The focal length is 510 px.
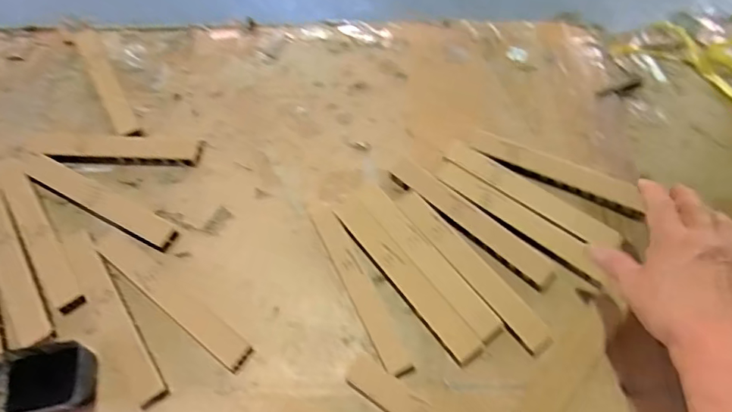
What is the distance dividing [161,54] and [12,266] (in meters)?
0.326

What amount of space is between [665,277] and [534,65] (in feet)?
1.156

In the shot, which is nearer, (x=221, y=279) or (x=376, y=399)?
(x=376, y=399)

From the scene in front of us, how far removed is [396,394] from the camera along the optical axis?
459 millimetres

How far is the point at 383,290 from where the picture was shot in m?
0.508

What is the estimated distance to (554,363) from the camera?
471 mm

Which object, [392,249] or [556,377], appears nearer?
[556,377]

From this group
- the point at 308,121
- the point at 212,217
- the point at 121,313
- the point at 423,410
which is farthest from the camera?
the point at 308,121

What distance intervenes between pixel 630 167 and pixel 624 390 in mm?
240

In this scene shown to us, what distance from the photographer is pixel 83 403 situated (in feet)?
1.530

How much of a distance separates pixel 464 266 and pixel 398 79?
265 millimetres

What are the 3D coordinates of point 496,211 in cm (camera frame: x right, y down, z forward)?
(13.9, 0.6, 53.9)

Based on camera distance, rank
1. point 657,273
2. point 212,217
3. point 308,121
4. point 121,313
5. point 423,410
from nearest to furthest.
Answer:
point 657,273 < point 423,410 < point 121,313 < point 212,217 < point 308,121

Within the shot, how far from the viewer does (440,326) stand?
1.601ft

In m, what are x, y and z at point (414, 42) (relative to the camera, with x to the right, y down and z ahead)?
(0.064, -0.217, 0.673)

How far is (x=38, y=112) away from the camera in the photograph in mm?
639

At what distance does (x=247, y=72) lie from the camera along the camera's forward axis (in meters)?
0.663

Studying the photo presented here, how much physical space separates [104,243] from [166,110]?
0.616ft

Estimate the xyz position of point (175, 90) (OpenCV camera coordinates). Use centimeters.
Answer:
(-24.5, -14.8, 65.3)

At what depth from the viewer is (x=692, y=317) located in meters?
0.343

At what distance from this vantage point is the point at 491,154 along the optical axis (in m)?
0.568

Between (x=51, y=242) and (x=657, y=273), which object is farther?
(x=51, y=242)

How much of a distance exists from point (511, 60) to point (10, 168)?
2.020ft
